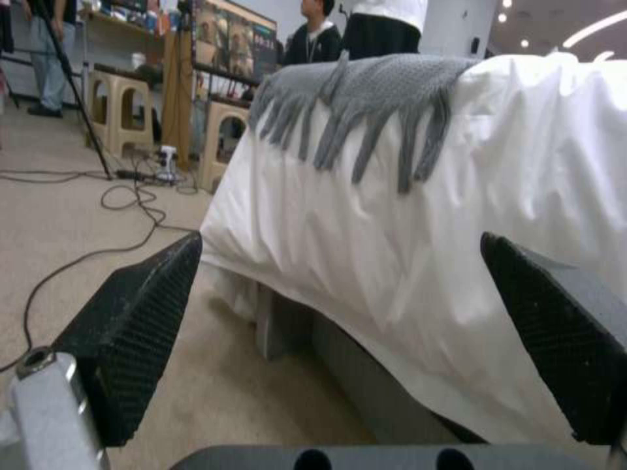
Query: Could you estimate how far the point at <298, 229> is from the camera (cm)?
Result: Approximately 54.3 cm.
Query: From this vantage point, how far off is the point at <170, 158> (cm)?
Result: Approximately 215.4 cm.
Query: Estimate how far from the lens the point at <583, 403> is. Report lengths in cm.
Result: Approximately 7.9 cm.
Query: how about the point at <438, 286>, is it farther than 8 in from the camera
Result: Yes.
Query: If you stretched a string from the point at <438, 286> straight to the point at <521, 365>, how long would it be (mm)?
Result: Approximately 92 mm.
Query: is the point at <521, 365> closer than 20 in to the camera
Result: Yes.
